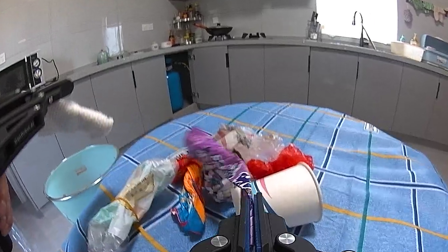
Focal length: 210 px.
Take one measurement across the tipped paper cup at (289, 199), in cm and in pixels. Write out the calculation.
Real size ≈ 6.1 cm
Edges: (279, 172), (300, 225)
Size in pixels = √((300 − 279)² + (225 − 172)²) = 57 px
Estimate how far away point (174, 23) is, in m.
2.220
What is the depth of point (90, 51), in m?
1.372
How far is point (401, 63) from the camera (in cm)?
126.0
